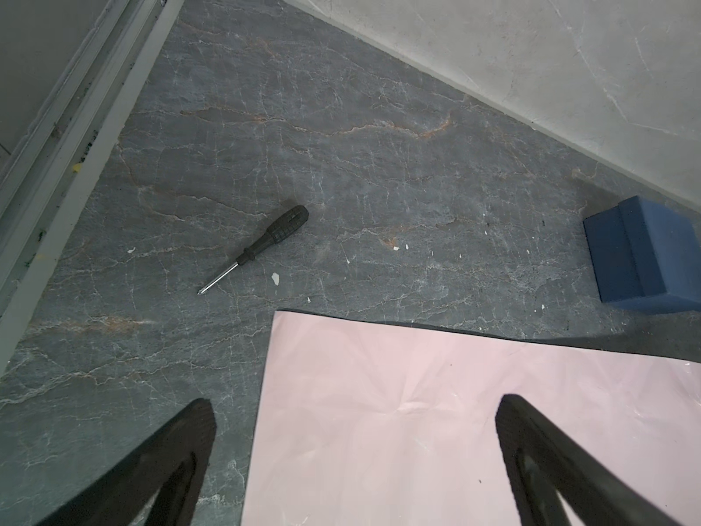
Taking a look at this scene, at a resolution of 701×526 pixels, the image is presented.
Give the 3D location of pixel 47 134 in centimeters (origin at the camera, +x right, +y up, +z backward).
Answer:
(-25.1, 10.0, -24.4)

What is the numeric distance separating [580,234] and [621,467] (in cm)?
28.7

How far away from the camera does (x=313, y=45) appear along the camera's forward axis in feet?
1.160

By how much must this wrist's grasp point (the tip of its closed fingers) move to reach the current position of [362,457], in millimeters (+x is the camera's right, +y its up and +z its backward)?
(9, -103, -153)

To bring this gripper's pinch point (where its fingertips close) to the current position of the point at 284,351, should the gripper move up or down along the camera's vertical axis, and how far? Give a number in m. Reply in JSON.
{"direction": "down", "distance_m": 0.022}

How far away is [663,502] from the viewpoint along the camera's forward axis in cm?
35.6

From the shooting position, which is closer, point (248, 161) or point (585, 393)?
point (248, 161)

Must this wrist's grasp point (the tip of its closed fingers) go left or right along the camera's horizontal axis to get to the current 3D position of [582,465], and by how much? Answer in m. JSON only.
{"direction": "right", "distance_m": 0.050}

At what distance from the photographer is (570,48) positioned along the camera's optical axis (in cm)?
40.2

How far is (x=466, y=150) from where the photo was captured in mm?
404

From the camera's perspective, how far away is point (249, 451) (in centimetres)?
22.2

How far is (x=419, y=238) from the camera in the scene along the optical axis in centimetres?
33.1

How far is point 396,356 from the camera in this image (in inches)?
11.15

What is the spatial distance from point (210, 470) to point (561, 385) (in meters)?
0.372

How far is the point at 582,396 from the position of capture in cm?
35.6

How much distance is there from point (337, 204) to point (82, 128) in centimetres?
22.8

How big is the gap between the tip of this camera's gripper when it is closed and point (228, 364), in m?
0.168

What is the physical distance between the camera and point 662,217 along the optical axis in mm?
398

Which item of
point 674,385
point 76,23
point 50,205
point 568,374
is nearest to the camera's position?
point 50,205

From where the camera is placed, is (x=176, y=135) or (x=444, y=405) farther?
(x=444, y=405)

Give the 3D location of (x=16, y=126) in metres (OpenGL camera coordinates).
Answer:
(-0.267, 0.102, -0.236)

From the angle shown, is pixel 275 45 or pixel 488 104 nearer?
pixel 275 45

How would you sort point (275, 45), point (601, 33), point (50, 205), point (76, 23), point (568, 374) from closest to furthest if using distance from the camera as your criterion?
point (50, 205) → point (76, 23) → point (275, 45) → point (568, 374) → point (601, 33)

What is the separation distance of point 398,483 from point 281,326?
0.157m

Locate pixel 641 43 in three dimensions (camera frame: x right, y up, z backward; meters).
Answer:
(0.407, 0.286, -0.387)

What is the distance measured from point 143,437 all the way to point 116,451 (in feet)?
0.048

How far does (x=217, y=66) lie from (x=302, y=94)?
90mm
